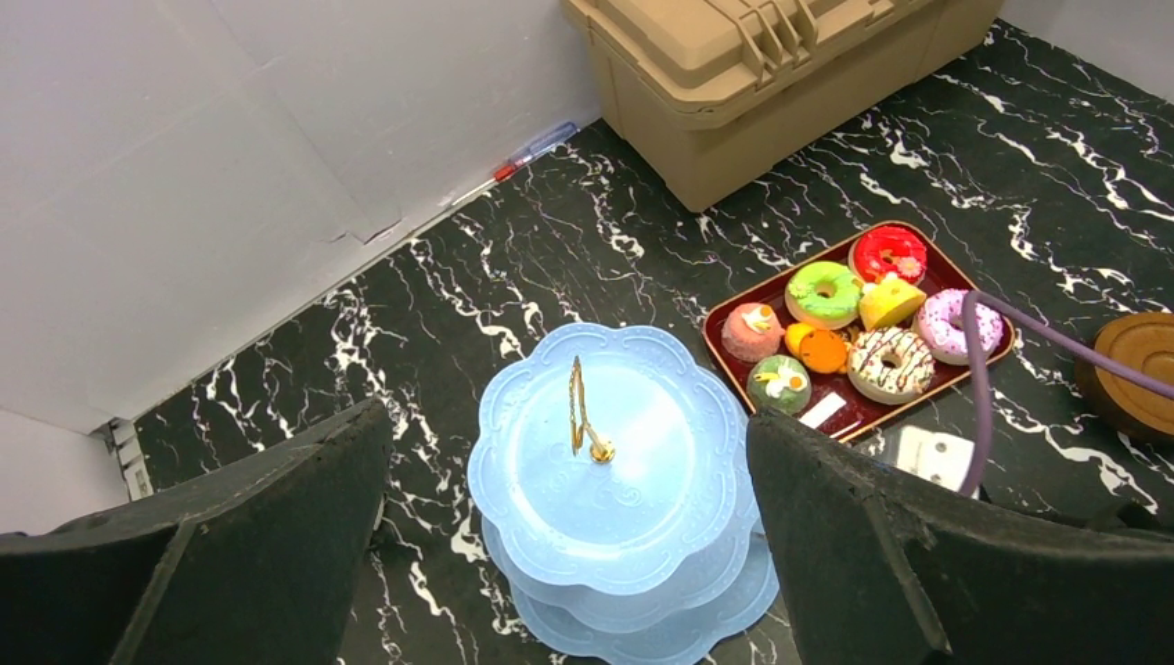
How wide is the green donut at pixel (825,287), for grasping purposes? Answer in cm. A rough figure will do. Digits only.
6

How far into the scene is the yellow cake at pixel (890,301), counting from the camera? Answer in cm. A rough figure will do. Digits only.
52

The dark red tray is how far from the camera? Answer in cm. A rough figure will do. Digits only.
53

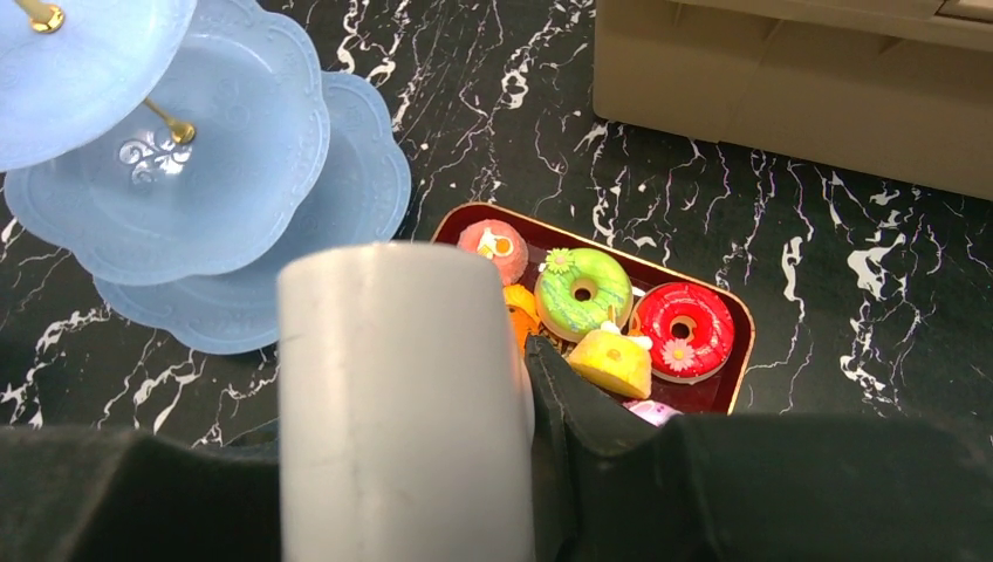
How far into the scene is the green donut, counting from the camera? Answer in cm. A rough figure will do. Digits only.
36

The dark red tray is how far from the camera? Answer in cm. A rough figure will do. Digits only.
35

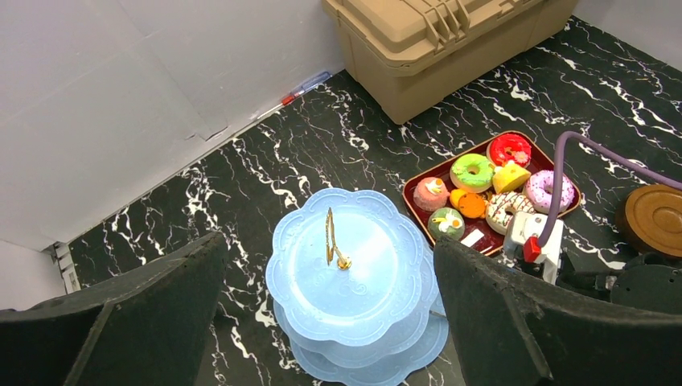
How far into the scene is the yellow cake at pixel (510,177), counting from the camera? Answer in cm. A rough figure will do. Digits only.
53

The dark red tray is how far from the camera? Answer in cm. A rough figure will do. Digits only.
54

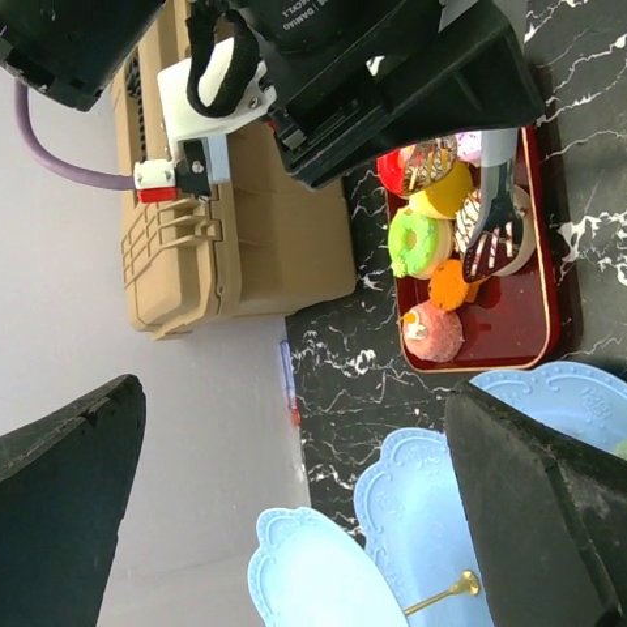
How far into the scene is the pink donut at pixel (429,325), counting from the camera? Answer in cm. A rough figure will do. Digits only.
48

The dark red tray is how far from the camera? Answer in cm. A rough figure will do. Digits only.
44

